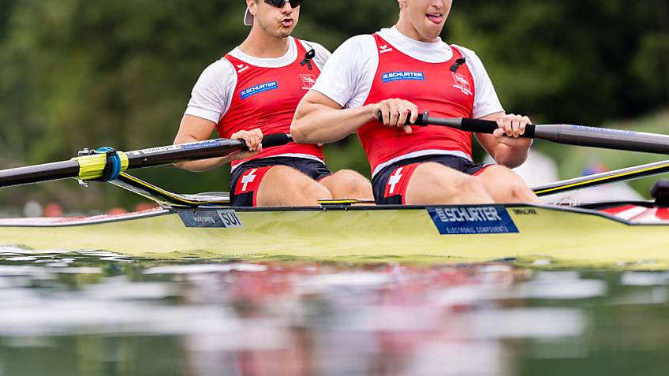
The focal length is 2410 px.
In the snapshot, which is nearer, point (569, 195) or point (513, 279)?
point (513, 279)

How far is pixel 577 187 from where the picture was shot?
48.4 ft

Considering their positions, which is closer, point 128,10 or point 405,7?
point 405,7

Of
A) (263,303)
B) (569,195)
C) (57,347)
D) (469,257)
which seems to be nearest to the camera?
(57,347)

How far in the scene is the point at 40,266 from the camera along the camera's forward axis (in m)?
13.8

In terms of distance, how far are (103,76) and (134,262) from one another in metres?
50.0

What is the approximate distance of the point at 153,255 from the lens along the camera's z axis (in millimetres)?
14385

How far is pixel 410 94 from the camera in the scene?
13411mm

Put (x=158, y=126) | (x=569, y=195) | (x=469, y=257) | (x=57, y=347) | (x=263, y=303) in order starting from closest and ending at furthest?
(x=57, y=347) → (x=263, y=303) → (x=469, y=257) → (x=569, y=195) → (x=158, y=126)

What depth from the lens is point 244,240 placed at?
14135mm

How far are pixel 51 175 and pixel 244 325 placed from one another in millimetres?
5343

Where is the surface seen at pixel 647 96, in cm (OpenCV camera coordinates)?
(743, -217, 5711)

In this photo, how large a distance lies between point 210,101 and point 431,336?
23.3 ft

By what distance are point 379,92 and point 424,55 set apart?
0.38m

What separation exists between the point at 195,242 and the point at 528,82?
4052 centimetres

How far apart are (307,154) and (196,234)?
3.58 ft

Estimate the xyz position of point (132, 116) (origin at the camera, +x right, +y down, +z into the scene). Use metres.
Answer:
(-5.12, -1.82, 61.09)

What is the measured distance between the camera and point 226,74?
608 inches

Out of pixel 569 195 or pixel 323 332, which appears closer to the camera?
pixel 323 332

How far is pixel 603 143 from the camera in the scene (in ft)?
42.5

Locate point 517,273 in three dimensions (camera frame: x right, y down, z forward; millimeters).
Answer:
(857, 404, 11291)

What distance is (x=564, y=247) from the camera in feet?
39.9

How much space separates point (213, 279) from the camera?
11846 millimetres
